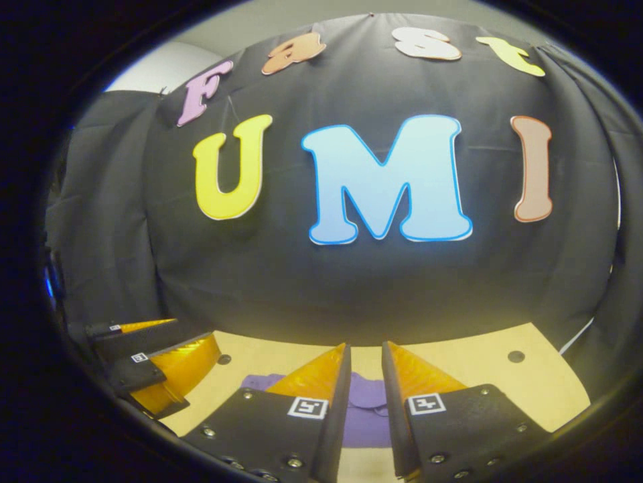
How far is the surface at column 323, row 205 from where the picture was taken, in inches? 19.1 inches
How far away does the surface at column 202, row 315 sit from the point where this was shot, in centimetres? 74.0 centimetres
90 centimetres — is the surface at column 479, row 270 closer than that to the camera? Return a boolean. true
